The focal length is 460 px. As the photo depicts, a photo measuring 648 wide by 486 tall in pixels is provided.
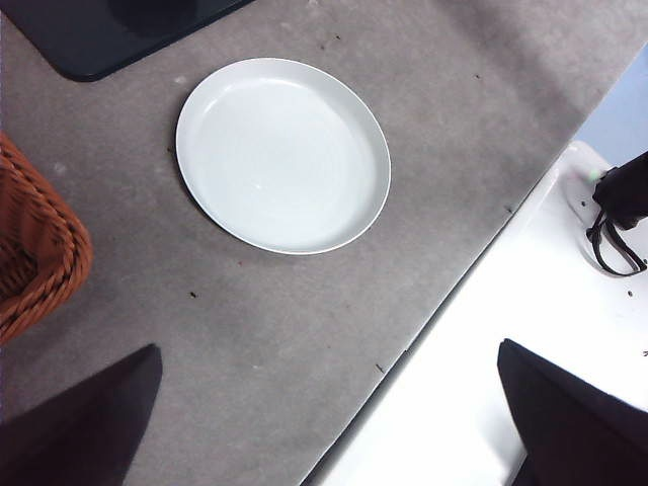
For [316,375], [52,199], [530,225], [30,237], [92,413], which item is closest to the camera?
[92,413]

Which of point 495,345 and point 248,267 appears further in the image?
point 495,345

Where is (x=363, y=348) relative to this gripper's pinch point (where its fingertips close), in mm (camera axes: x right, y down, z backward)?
(26, 57, -255)

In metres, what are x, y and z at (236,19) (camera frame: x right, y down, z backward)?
(-0.091, -0.215, -0.443)

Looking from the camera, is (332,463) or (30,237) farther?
(332,463)

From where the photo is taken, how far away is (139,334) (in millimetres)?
328

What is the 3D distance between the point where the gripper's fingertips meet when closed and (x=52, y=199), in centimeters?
23.5

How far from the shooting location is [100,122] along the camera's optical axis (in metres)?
0.37

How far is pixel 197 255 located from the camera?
35.9cm

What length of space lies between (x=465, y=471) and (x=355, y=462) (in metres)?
0.09

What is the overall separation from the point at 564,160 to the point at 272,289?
1.227ft

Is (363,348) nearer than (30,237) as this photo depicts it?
No

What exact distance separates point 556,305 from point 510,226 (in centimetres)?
8.9

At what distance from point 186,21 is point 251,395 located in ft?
1.08

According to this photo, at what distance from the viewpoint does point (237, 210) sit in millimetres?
377

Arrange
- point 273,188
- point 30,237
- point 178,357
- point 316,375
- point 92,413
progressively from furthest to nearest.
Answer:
point 273,188 > point 316,375 > point 178,357 > point 30,237 > point 92,413

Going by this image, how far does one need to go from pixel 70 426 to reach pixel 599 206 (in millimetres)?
565

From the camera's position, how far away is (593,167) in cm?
53.9

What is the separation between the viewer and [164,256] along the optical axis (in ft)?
1.15

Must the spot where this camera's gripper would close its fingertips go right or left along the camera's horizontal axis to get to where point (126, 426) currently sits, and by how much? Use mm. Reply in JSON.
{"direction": "left", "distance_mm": 47}

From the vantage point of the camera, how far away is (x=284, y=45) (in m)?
0.45

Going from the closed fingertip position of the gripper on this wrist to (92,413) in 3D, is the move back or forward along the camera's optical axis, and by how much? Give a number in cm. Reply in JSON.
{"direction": "back", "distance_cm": 3.1}

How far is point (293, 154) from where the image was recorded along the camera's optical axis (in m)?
0.41

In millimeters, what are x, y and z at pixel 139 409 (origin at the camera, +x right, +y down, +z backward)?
(-46, 39, -109)

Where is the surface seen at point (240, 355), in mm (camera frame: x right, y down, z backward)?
(-68, 84, -345)

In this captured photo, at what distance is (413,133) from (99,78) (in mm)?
289

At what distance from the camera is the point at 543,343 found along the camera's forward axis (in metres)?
0.43
